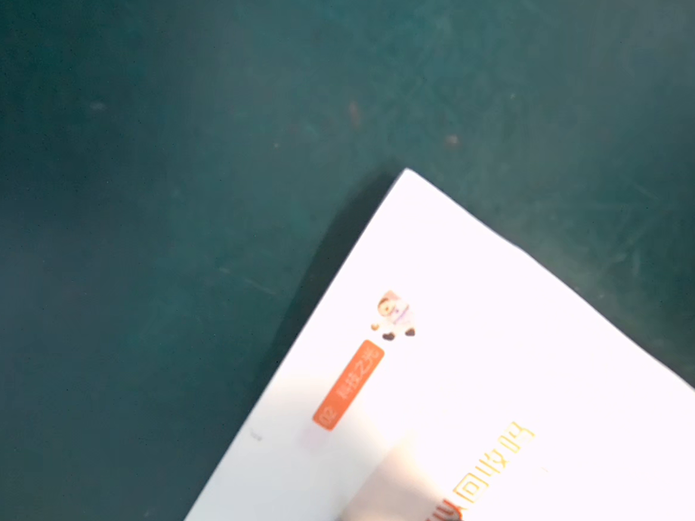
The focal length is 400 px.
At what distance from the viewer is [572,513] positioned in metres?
0.09

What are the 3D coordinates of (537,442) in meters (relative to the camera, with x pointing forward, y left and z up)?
(0.084, -0.044, -0.039)

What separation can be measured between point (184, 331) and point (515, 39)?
0.09 meters

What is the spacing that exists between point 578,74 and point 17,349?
12.3cm

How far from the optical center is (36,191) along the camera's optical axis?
84 mm

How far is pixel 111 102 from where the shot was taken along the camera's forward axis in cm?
8.2

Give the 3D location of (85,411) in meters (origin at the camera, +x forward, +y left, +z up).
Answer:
(0.090, 0.054, -0.030)

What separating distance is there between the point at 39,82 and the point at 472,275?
87 mm

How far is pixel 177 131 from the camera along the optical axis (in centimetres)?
8.2

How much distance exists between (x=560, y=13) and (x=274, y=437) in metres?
0.10

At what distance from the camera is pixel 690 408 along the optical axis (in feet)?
0.27

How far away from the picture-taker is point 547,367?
8.3cm

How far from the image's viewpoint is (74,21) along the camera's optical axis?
0.08m

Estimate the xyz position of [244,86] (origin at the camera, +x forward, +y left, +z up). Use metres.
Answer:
(0.080, 0.019, 0.030)

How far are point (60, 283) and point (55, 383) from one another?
0.02m

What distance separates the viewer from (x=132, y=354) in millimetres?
88

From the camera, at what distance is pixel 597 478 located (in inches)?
3.34
